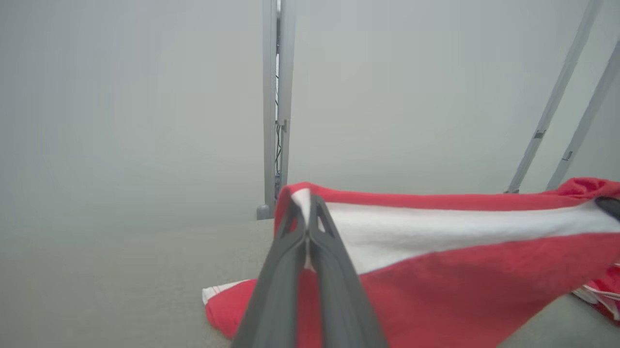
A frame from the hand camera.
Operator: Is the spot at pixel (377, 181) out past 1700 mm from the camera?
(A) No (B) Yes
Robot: A
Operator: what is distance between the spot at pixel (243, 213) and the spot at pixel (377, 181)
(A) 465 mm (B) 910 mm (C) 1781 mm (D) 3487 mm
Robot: A
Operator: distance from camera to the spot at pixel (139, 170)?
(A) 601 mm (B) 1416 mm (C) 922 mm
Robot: A
